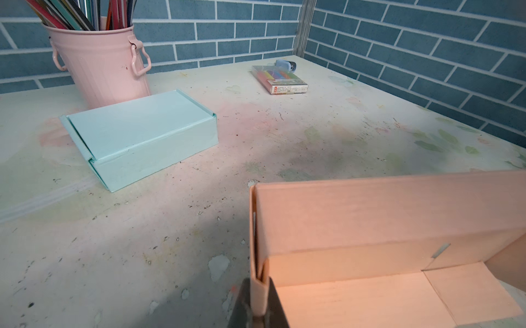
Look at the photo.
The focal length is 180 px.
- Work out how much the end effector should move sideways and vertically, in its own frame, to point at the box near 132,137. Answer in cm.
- You'd move 13.9 cm to the left and 3.3 cm up.
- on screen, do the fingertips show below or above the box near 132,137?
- The fingertips appear below the box near 132,137 in the image.
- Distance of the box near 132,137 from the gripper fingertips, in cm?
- It measures 20.7 cm.
